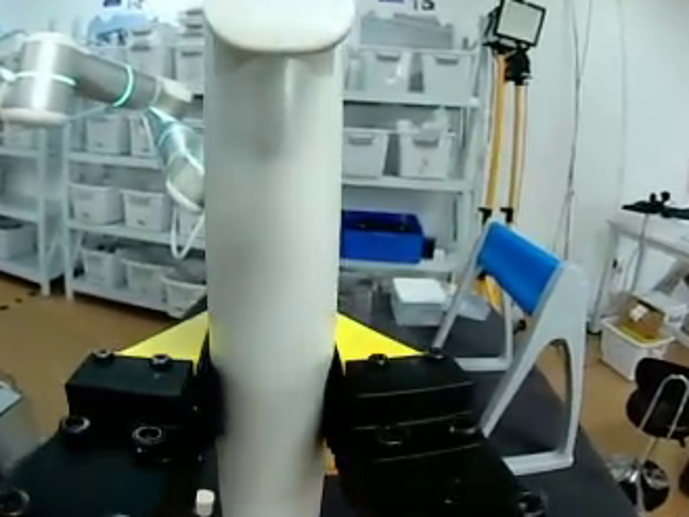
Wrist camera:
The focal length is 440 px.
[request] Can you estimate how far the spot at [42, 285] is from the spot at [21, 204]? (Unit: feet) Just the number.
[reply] 2.6
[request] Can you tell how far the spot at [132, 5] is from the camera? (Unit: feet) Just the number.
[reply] 8.0
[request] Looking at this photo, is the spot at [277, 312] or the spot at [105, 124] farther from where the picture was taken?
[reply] spot at [105, 124]
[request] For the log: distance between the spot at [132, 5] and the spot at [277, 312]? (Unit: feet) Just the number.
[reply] 10.7
